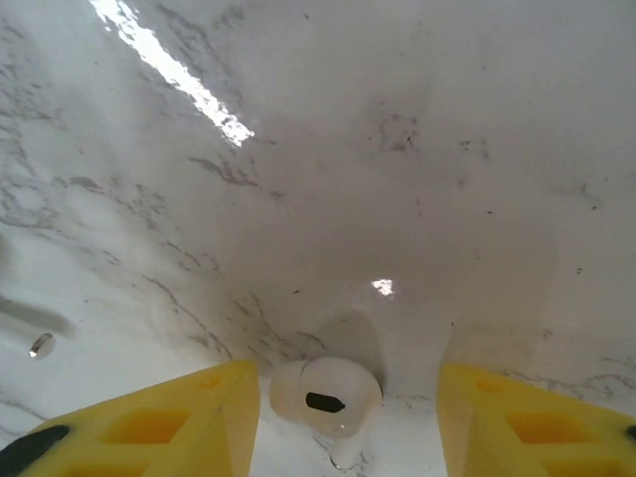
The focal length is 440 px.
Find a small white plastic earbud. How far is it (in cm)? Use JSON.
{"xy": [325, 395], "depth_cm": 8.1}
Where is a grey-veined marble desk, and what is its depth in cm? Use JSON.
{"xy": [435, 112], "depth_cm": 6.8}
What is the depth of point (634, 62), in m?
0.062
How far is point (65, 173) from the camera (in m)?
0.080
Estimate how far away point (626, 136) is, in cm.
6.7
